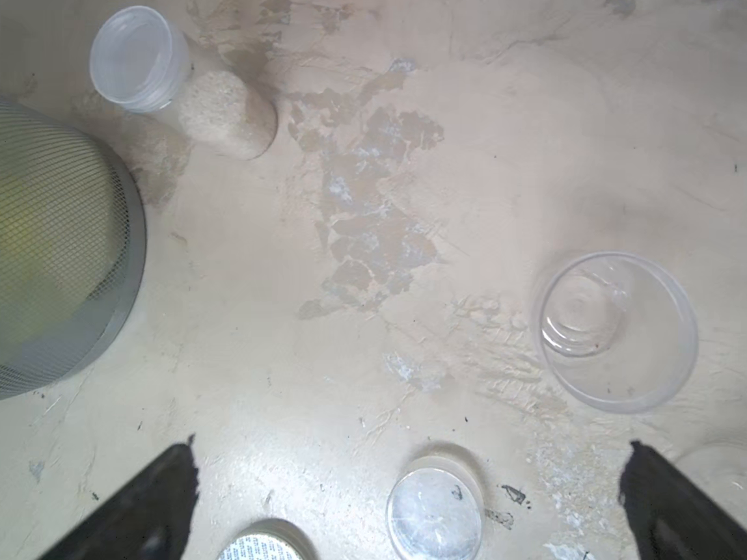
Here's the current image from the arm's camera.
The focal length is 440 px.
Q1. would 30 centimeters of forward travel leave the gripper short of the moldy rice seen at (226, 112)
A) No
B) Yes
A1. A

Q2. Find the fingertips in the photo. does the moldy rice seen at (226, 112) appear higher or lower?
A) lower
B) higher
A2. B

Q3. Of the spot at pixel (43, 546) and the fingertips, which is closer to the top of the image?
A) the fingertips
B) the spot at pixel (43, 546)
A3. A

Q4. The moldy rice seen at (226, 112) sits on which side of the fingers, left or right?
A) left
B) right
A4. A

